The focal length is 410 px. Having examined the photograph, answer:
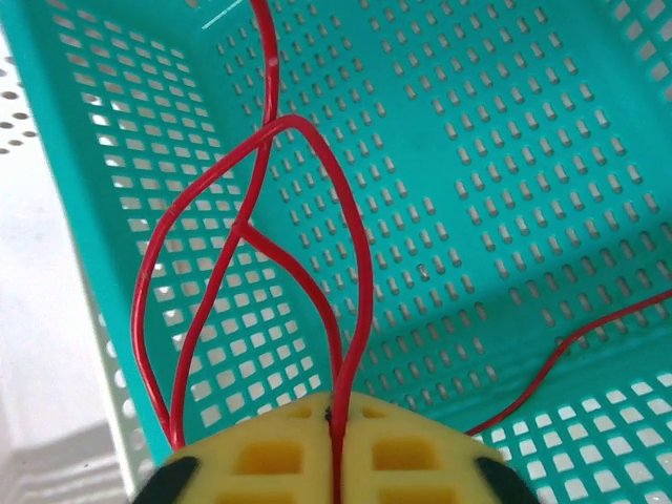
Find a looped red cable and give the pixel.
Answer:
[355, 263]

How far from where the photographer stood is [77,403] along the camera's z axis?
11.62 inches

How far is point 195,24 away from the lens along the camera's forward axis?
250 mm

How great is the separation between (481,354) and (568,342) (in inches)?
1.60

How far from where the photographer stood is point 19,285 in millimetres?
313

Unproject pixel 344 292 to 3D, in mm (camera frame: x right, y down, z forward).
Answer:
(5, 20, 232)

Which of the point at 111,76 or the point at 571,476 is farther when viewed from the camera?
the point at 111,76

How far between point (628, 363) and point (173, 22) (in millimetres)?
302

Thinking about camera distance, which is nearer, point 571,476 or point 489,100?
point 571,476

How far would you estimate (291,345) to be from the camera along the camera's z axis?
21.7 cm

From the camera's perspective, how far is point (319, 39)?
237 millimetres

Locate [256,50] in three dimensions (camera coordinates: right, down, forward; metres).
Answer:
(-0.048, -0.125, 0.249)

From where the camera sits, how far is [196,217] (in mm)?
200

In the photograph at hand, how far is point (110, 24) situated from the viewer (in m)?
0.210

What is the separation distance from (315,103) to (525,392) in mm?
190

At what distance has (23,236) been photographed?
311 mm

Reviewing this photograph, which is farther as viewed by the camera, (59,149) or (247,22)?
(247,22)

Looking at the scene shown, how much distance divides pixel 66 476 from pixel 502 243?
338 mm
